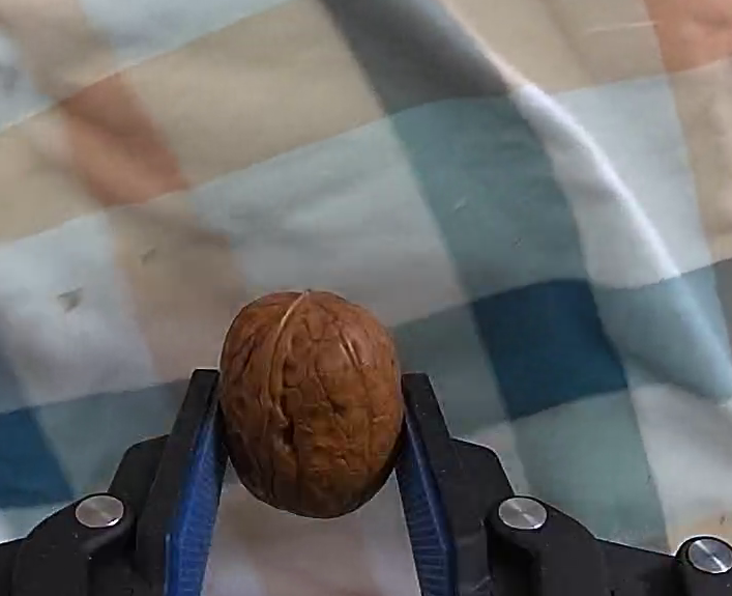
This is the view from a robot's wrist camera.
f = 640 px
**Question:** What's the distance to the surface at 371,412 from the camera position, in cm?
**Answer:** 10.8 cm

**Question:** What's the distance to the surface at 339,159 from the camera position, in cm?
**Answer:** 12.5 cm

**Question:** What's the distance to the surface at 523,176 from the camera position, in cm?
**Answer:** 12.1 cm

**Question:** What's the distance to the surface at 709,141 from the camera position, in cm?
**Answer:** 11.3 cm

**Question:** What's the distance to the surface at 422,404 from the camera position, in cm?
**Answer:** 11.4 cm

